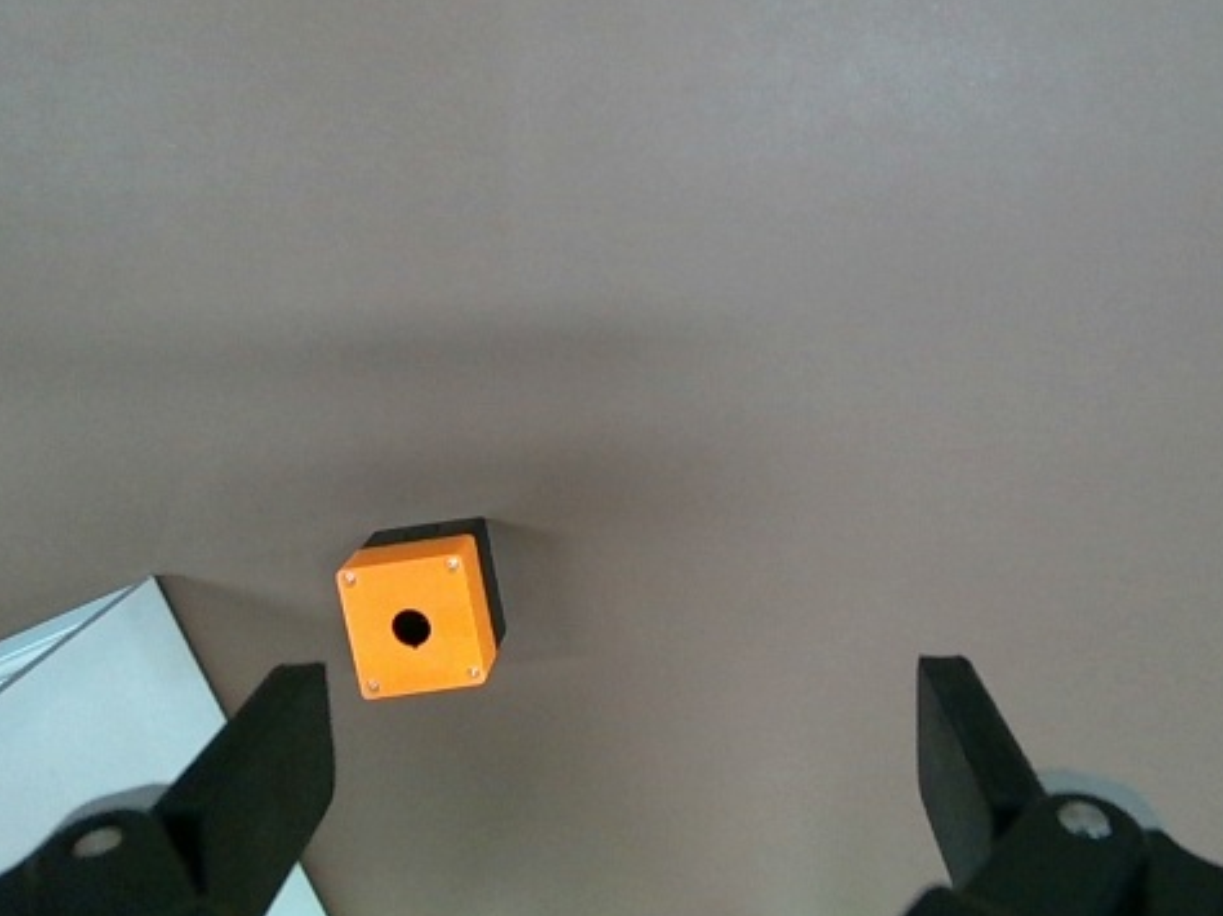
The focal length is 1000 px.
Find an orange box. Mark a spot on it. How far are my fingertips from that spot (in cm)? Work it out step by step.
Where the fingertips would meet: pixel (624, 677), depth ≈ 16.4 cm
Orange box: pixel (421, 612), depth ≈ 56.0 cm
Ahead = object depth - fingertip depth = 56.0 - 16.4 = 39.6 cm
Right of the fingertips ≈ -14.0 cm
Down from the fingertips ≈ 10.9 cm
Distance = √(ahead² + right² + down²) = √(39.6² + (-14.0)² + 10.9²) = 43.4 cm
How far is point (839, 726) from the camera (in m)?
0.623
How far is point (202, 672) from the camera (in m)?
0.622
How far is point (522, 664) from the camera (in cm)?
62.0
